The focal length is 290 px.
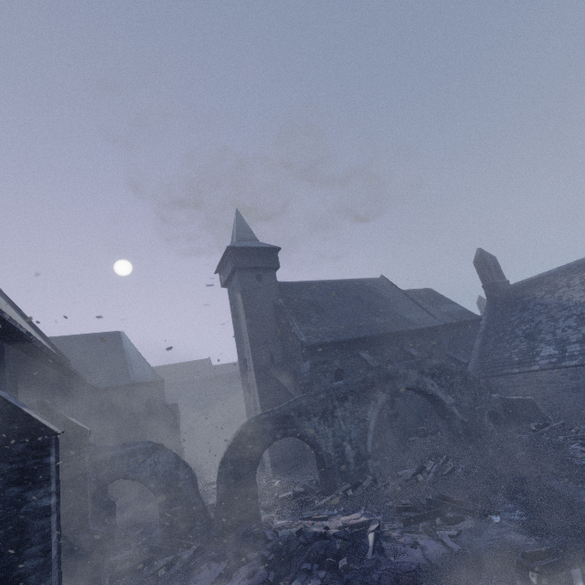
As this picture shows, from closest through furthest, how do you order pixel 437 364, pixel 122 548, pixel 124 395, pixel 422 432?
pixel 122 548 < pixel 437 364 < pixel 422 432 < pixel 124 395

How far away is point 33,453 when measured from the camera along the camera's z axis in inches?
203

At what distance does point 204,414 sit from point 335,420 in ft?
90.5

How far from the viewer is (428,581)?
20.8 ft

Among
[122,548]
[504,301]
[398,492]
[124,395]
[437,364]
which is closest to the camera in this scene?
[398,492]

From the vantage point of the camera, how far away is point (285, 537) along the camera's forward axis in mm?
8766

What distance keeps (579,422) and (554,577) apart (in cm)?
1303

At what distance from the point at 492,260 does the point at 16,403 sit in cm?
3107

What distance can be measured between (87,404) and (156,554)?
10.3 metres

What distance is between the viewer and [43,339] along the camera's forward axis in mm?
12938

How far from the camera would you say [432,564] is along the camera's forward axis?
668 cm

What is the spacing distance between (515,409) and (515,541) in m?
11.7

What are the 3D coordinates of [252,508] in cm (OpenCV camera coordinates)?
(-150, 818, 1107)

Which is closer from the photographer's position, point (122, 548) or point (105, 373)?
point (122, 548)

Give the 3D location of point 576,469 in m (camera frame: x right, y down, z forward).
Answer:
(9.53, 5.94, 9.82)

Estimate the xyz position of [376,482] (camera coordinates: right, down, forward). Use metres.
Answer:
(3.65, 8.29, 12.78)

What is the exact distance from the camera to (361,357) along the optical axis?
19547mm

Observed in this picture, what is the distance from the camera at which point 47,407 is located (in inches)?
341

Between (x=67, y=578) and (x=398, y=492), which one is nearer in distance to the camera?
(x=67, y=578)

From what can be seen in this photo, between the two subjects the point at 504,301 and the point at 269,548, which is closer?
the point at 269,548

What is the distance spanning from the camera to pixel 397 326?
22391 mm

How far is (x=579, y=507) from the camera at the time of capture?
303 inches

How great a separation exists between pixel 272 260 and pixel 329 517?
1637cm
